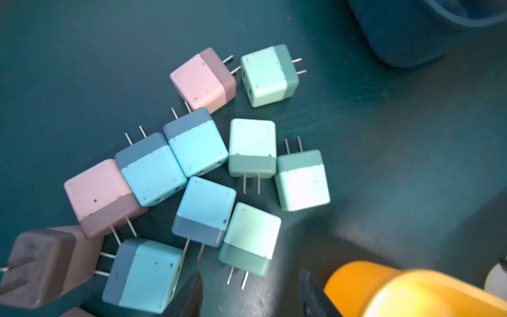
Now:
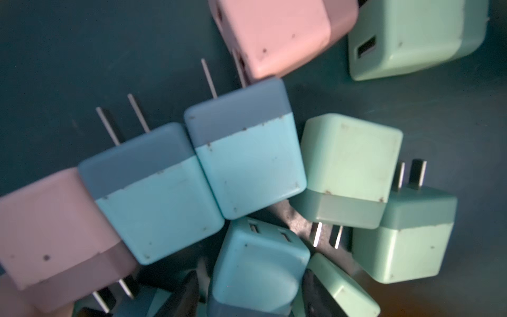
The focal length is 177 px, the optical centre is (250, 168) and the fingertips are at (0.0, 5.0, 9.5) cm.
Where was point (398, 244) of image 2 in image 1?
[290, 180]
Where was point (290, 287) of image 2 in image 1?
[223, 210]
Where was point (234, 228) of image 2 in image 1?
[190, 179]
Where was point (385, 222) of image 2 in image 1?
[279, 169]
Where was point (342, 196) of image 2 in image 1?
[246, 155]
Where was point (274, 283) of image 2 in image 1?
[213, 207]
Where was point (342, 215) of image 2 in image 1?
[250, 166]
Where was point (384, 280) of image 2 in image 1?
[291, 207]
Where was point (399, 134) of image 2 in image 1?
[271, 122]
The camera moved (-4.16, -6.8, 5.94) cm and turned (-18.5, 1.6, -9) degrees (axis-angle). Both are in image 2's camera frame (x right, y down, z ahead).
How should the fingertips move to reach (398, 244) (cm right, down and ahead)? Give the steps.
In image 1: (290, 180)
Lens distortion: small
Corrected for the turn = (290, 180) rotated by (18.5, -1.6, 9) degrees = (288, 128)
Parallax in y = 128 - 244 = -116 px
Pixels from centre = 128 - 168 = -40 px
Depth = (focal length · move down - pixels from centre · move ahead) / parallax = (177 · (-6.8) - (-40) · 5.94) / (-116) = (-1203.6 - (-237.6)) / (-116) = -966 / (-116) = 8.3 cm
Right of the camera ≈ 6.9 cm
Down from the camera ≈ 3.3 cm
From the fingertips = (right, down, depth) - fingertips = (6.9, 3.3, 8.3) - (0.0, 5.0, 9.5) = (6.9, -1.7, -1.2) cm
If I closed now, would that point be between the fingertips? no
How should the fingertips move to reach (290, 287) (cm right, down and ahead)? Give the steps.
In image 1: (223, 210)
Lens distortion: small
Corrected for the turn = (223, 210) rotated by (18.5, -1.6, 9) degrees = (217, 147)
Parallax in y = 147 - 287 = -140 px
Pixels from centre = 147 - 168 = -21 px
Depth = (focal length · move down - pixels from centre · move ahead) / parallax = (177 · (-6.8) - (-21) · 5.94) / (-140) = (-1203.6 - (-124.74)) / (-140) = -1078.86 / (-140) = 7.7 cm
Right of the camera ≈ 1.7 cm
Down from the camera ≈ 4.8 cm
From the fingertips = (right, down, depth) - fingertips = (1.7, 4.8, 7.7) - (0.0, 5.0, 9.5) = (1.7, -0.2, -1.8) cm
If I closed now, would that point be between the fingertips? maybe
